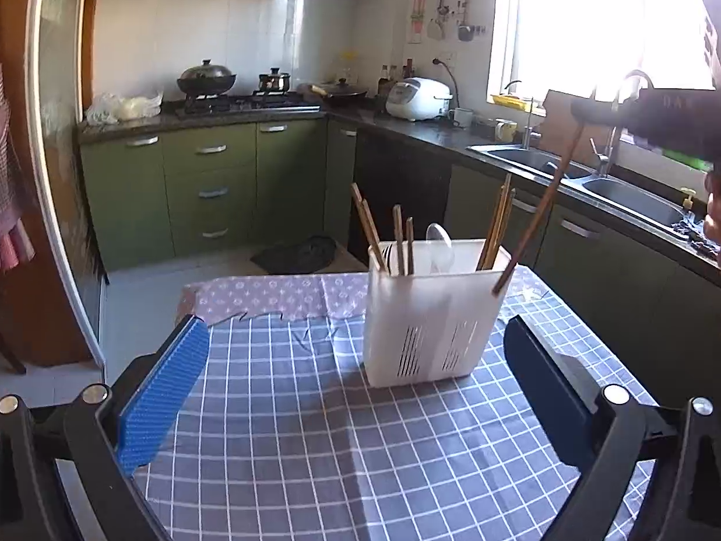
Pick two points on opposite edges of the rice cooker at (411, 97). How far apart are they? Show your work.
Real span ≈ 32.5 cm
Opposite edges: (387, 92), (449, 107)
Span in pixels = √((449 − 387)² + (107 − 92)²) = 64 px
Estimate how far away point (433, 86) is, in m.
1.69
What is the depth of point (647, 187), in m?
1.01
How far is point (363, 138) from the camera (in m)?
1.62
